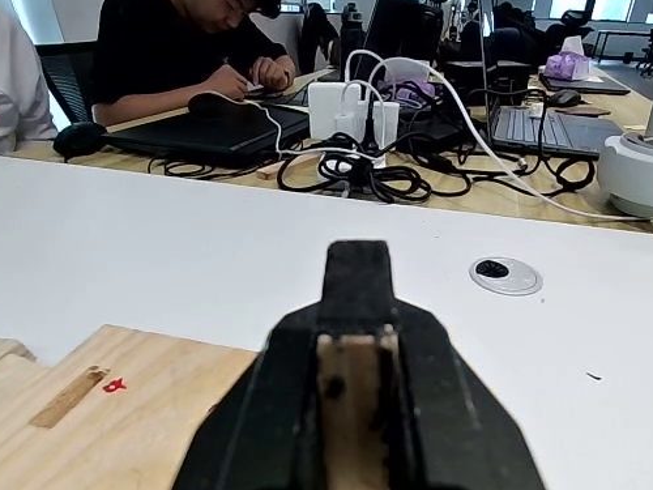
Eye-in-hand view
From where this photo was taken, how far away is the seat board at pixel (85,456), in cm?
15.9 cm

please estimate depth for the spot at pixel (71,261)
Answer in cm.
35.7 cm

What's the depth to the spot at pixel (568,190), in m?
0.500 m

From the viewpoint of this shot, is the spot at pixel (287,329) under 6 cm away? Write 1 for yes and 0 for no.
0

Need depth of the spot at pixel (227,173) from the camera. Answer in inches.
22.8 in

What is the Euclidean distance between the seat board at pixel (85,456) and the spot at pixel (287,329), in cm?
14.0 cm

